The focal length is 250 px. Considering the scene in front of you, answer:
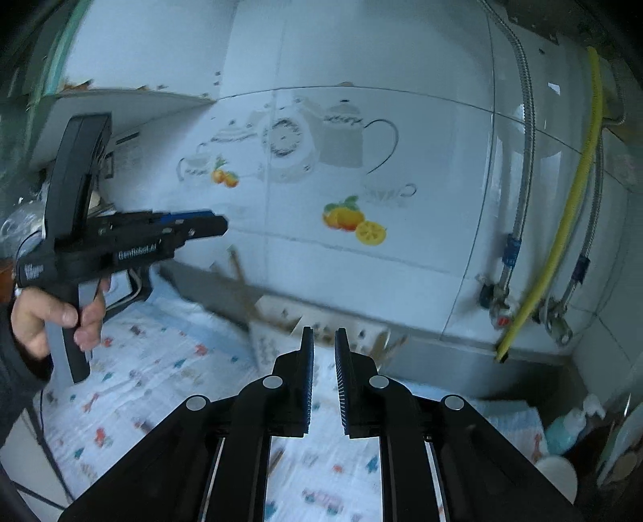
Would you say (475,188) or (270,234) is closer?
(475,188)

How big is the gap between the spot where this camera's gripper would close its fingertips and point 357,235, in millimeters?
258

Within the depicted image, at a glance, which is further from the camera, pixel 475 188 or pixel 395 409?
pixel 475 188

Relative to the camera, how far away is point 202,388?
355 millimetres

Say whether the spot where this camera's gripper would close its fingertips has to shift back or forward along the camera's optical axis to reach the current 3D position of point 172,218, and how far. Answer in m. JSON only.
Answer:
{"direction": "forward", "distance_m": 0.055}

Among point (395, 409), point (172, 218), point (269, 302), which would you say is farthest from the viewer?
point (269, 302)

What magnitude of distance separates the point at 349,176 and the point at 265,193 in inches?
5.65

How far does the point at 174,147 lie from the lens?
1.347 ft

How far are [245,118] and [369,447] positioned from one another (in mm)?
553

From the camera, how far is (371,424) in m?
0.07

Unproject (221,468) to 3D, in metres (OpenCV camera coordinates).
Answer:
(-0.023, 0.045, 0.040)

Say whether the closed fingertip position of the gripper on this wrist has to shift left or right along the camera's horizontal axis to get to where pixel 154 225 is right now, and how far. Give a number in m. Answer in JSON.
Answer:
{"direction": "left", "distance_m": 0.115}

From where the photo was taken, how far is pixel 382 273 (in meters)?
0.37

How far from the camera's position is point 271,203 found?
391 mm

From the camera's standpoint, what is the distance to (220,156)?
387 millimetres

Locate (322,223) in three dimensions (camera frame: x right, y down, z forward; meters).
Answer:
(0.003, -0.077, 0.374)

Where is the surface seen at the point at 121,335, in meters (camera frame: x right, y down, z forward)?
(-0.454, 0.143, 0.414)

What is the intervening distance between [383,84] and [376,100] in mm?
28

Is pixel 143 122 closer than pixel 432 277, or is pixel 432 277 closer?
pixel 432 277

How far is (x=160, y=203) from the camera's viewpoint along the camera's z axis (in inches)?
19.04

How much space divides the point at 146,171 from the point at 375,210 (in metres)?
0.55

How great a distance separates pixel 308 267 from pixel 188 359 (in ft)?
0.96

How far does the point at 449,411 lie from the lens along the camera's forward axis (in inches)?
2.39

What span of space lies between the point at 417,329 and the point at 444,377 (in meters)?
0.11

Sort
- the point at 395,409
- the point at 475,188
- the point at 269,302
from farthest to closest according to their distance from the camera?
the point at 269,302 → the point at 475,188 → the point at 395,409

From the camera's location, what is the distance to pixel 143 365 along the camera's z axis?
1.194ft

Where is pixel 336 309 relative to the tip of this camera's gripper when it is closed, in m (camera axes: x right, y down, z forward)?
(0.026, 0.026, 0.297)
